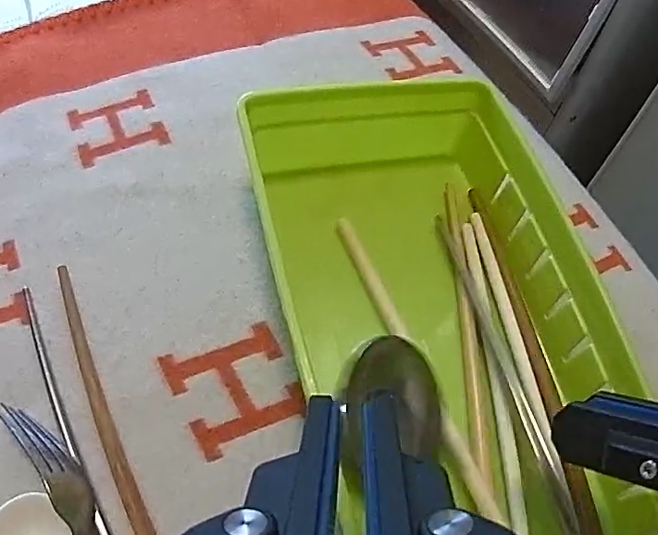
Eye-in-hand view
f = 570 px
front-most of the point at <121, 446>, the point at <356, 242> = the point at <121, 446>
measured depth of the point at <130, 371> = 21 centimeters
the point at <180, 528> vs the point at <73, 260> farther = the point at <73, 260>
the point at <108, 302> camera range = 22 centimeters
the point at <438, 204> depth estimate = 27 centimeters
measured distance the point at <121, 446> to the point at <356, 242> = 13 centimeters
